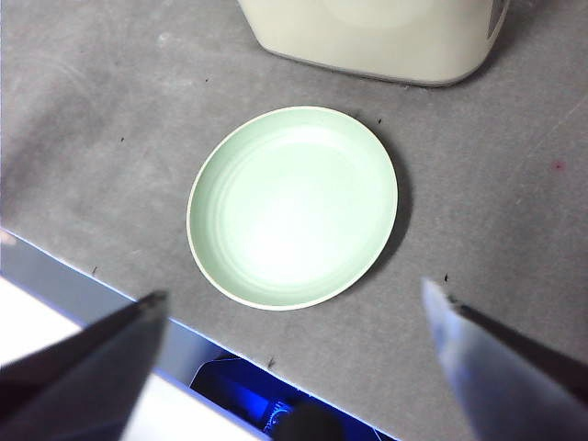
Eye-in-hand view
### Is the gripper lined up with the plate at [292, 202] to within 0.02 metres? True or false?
False.

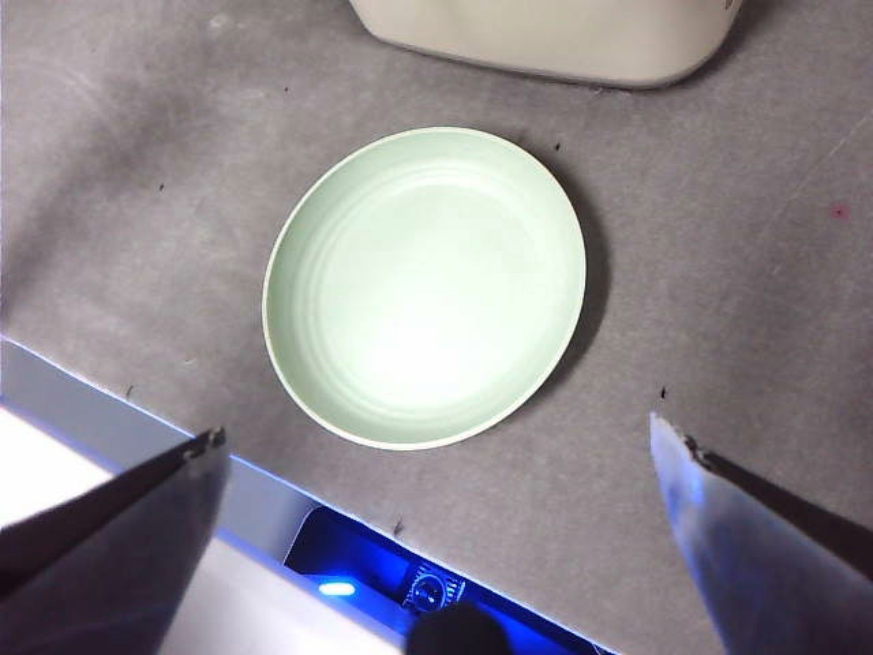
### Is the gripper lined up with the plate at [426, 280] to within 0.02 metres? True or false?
False.

